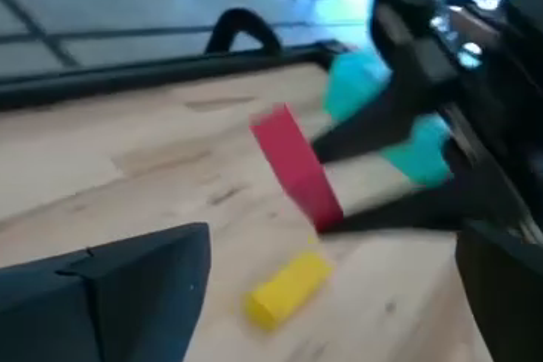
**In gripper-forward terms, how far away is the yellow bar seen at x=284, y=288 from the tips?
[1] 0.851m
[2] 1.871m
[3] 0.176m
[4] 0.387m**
[3] 0.176m

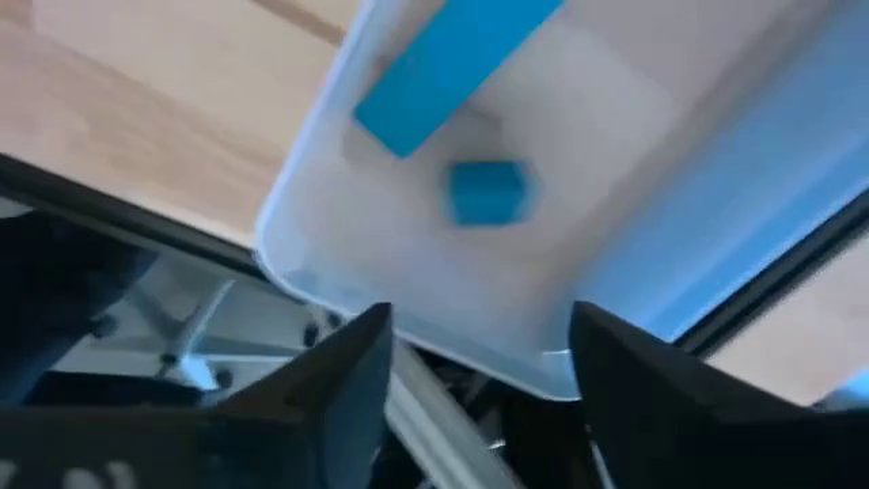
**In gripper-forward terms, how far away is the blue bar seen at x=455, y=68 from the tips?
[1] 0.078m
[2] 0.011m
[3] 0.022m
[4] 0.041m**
[4] 0.041m

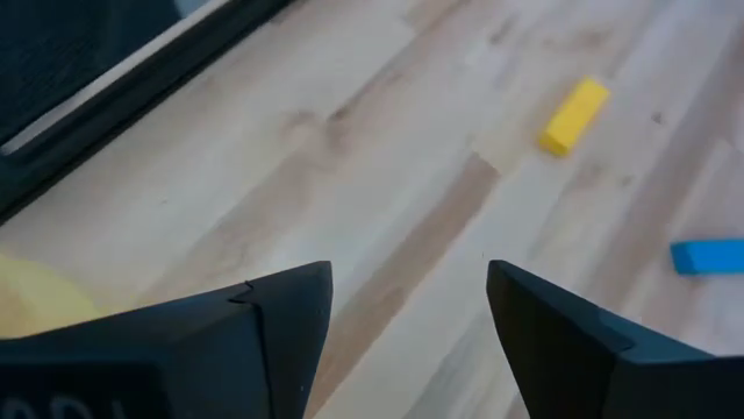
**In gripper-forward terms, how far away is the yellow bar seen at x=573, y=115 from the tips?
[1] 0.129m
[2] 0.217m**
[2] 0.217m

